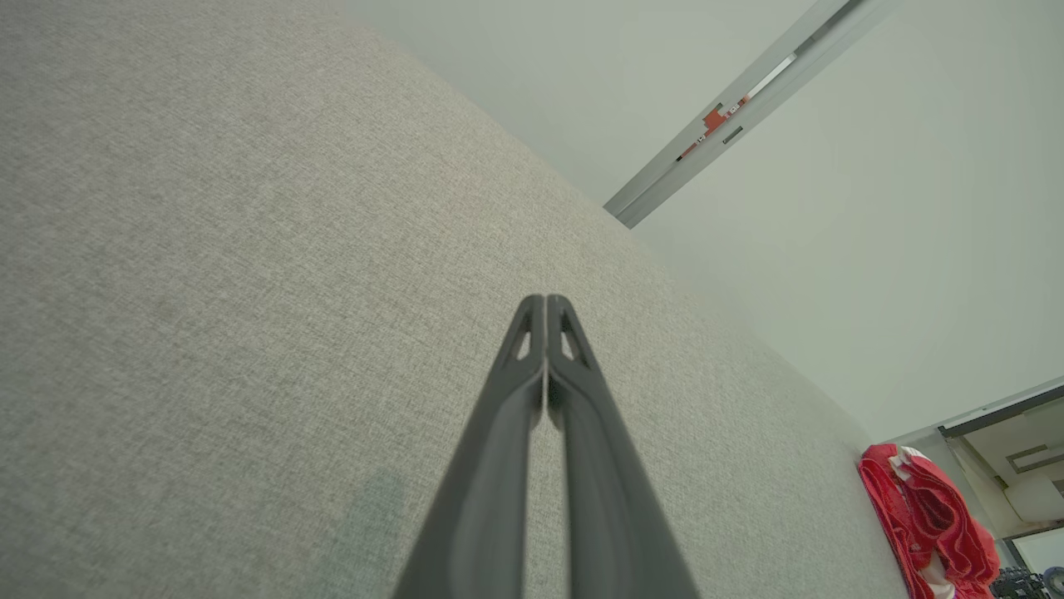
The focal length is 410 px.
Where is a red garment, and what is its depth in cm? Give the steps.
Location: (928, 522)
Endpoints: (890, 539), (966, 508)
Size in the image = √((966 − 890)² + (539 − 508)²) = 82 px
True size ≈ 8.0 cm
Distance from the camera = focal length × true size / size in the image = 410 × 8.0 / 82 = 40.0 cm
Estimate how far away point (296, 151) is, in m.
0.218
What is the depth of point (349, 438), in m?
0.158
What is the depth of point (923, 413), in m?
0.954
